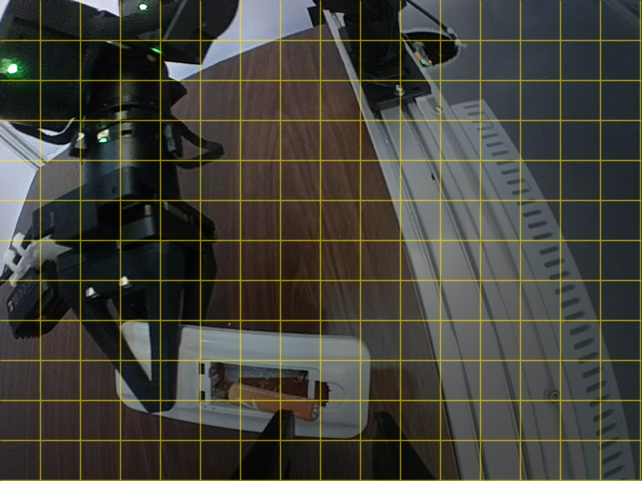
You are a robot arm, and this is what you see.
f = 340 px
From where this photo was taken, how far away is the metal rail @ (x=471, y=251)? about 24.4 cm
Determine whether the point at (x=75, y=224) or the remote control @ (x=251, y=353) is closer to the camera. the point at (x=75, y=224)
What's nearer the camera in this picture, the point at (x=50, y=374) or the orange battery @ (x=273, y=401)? the orange battery @ (x=273, y=401)
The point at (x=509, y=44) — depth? about 33.3 cm
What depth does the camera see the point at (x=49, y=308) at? about 15.3 cm
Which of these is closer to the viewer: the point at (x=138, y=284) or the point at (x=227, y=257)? the point at (x=138, y=284)
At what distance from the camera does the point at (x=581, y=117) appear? about 26.4 cm
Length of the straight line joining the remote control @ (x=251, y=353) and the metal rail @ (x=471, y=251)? about 18.1 cm
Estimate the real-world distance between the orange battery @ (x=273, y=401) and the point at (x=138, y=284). about 7.7 cm
